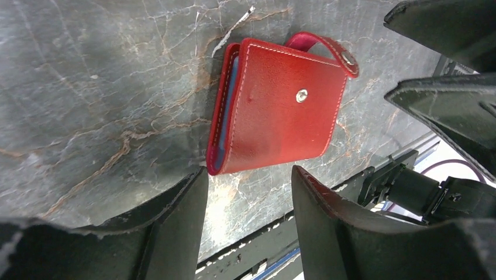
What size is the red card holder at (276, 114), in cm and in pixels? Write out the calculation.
True size ≈ 8.3 cm
Edge pixels: (272, 164), (297, 33)
Size in the image = √((297 - 272)² + (164 - 33)²) = 133 px
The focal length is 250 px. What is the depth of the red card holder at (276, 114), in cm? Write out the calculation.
Distance from the camera = focal length · true size / size in the image = 250 · 8.3 / 133 = 15.6 cm
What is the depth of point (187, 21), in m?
0.113
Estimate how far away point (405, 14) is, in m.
0.138
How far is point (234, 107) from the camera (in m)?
0.129
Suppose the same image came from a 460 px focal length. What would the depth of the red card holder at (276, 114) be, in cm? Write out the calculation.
Distance from the camera = focal length · true size / size in the image = 460 · 8.3 / 133 = 28.7 cm
